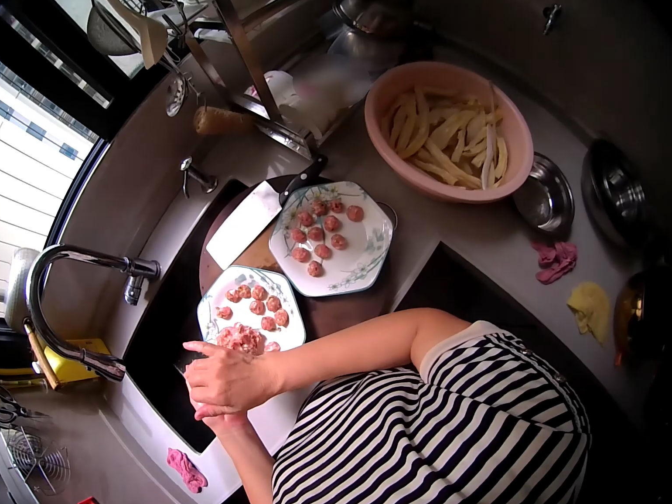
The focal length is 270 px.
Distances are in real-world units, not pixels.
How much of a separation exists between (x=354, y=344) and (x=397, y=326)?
0.057m

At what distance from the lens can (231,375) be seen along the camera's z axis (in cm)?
27.0

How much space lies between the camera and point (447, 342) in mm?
243

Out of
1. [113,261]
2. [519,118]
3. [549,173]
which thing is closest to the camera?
[519,118]

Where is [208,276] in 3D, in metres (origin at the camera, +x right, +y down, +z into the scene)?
(-0.257, 0.048, 0.496)

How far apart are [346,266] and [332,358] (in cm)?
18.9

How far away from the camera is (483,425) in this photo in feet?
0.445

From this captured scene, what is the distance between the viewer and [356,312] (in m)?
0.464

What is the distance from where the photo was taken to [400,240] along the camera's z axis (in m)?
0.540

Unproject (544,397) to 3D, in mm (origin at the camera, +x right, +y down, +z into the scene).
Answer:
(142, 94, 119)

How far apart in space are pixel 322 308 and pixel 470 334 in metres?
0.278

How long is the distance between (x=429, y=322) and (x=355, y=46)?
2.150 ft

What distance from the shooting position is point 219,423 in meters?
0.288

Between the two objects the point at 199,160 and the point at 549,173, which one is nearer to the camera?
the point at 549,173

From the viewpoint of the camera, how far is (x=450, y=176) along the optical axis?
454 mm

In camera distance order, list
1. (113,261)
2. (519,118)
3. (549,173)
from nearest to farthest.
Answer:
1. (519,118)
2. (549,173)
3. (113,261)

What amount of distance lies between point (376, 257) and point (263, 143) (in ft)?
1.251

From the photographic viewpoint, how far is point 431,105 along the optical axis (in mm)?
500

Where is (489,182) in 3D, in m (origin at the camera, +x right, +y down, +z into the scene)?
(0.300, -0.136, 0.450)

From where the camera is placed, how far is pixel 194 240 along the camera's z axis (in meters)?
0.590

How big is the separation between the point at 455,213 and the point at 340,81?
36.5cm

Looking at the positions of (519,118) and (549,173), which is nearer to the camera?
(519,118)
